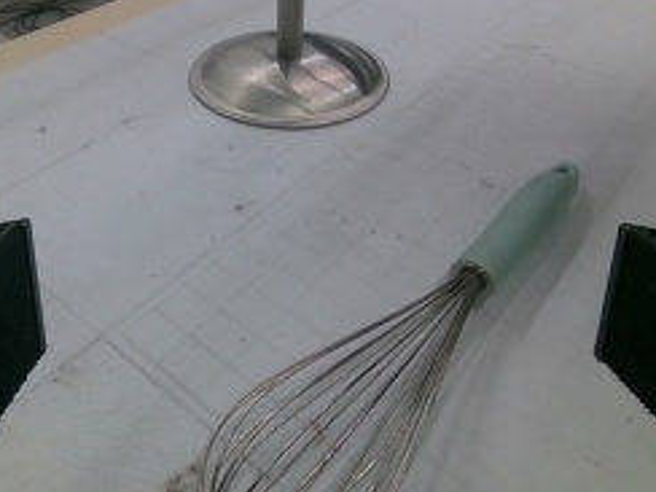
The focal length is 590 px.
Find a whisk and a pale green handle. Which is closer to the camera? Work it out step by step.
Whisk: at (313, 442), depth: about 22.7 cm
Pale green handle: at (530, 213), depth: about 29.1 cm
Comparison: 22.7 < 29.1
Closer to the camera: whisk
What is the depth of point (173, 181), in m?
0.349
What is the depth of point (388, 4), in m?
0.547
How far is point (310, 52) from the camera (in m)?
0.456
